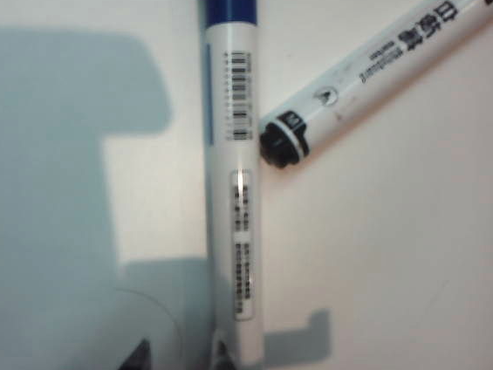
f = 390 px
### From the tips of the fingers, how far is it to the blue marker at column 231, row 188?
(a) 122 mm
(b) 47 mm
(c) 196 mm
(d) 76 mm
(b)

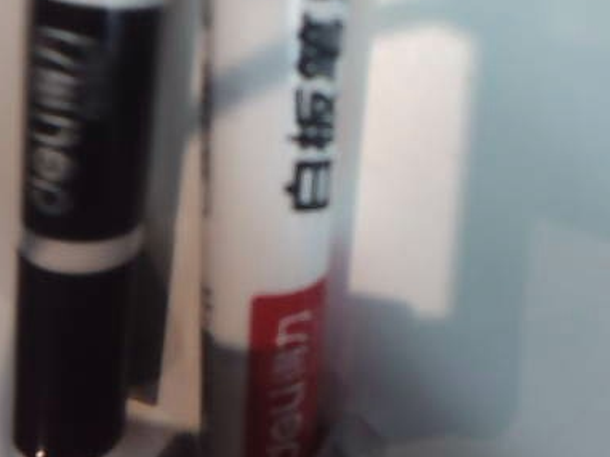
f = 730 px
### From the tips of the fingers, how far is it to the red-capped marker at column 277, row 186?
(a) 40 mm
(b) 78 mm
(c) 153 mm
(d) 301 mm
(a)

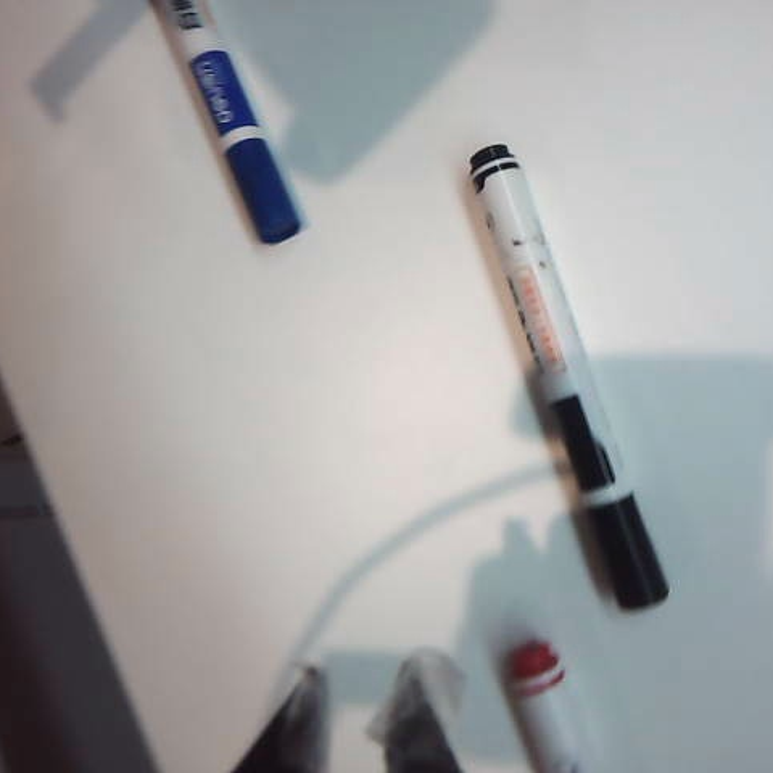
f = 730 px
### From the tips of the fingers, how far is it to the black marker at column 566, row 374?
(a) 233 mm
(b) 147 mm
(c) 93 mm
(b)

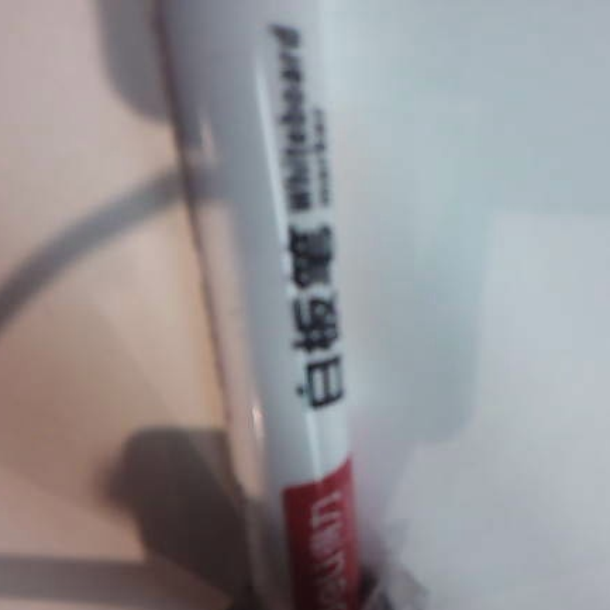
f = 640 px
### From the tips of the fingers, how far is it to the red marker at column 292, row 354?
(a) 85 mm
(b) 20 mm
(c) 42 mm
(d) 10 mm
(c)

